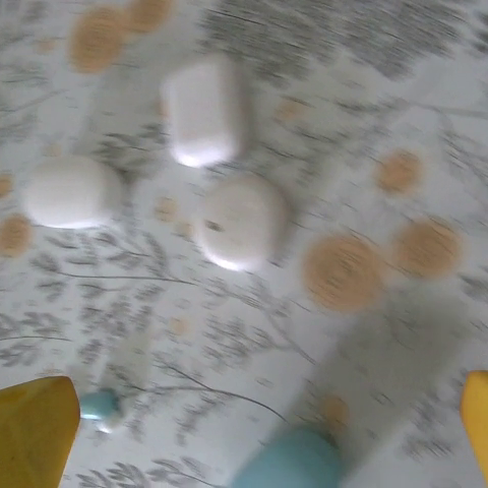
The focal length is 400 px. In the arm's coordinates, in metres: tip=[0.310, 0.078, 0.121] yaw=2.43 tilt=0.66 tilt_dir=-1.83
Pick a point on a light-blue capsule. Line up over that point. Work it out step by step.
Light-blue capsule: pixel (294, 463)
Spot straight below the gripper: (339, 345)
Error right in the image ~ -0.018 m
Error up in the image ~ -0.047 m
Image right, in the arm's axes = (cos(yaw), sin(yaw)) = (cos(2.43), sin(2.43)) = (-0.757, 0.653)
Image up, in the arm's axes = (-sin(yaw), cos(yaw)) = (-0.653, -0.757)
Move = error right * image right + error up * image up = -0.018 * (-0.757, 0.653) + (-0.047) * (-0.653, -0.757) = (0.044, 0.024) m
New position = tip + move = (0.310, 0.078) + (0.044, 0.024) = (0.354, 0.102) m
Distance to move = sqrt(0.044**2 + 0.024**2) = 0.050 m
Lined up before the move (within 0.02 m)? 0.050 >= 0.02, so no
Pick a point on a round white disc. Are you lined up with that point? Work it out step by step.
Round white disc: pixel (240, 221)
Spot straight below the gripper: (339, 345)
Error right in the image ~ -0.042 m
Error up in the image ~ 0.061 m
Image right, in the arm's axes = (cos(yaw), sin(yaw)) = (cos(2.43), sin(2.43)) = (-0.757, 0.653)
Image up, in the arm's axes = (-sin(yaw), cos(yaw)) = (-0.653, -0.757)
Move = error right * image right + error up * image up = -0.042 * (-0.757, 0.653) + 0.061 * (-0.653, -0.757) = (-0.008, -0.074) m
New position = tip + move = (0.310, 0.078) + (-0.008, -0.074) = (0.302, 0.004) m
Distance to move = sqrt((-0.008)**2 + (-0.074)**2) = 0.074 m
Lined up (within 0.02 m)? 0.074 >= 0.02, so no
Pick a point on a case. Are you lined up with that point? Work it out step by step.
Case: pixel (204, 110)
Spot straight below the gripper: (339, 345)
Error right in the image ~ -0.059 m
Error up in the image ~ 0.119 m
Image right, in the arm's axes = (cos(yaw), sin(yaw)) = (cos(2.43), sin(2.43)) = (-0.757, 0.653)
Image up, in the arm's axes = (-sin(yaw), cos(yaw)) = (-0.653, -0.757)
Move = error right * image right + error up * image up = -0.059 * (-0.757, 0.653) + 0.119 * (-0.653, -0.757) = (-0.033, -0.129) m
New position = tip + move = (0.310, 0.078) + (-0.033, -0.129) = (0.277, -0.051) m
Distance to move = sqrt((-0.033)**2 + (-0.129)**2) = 0.133 m
Lined up (within 0.02 m)? 0.133 >= 0.02, so no
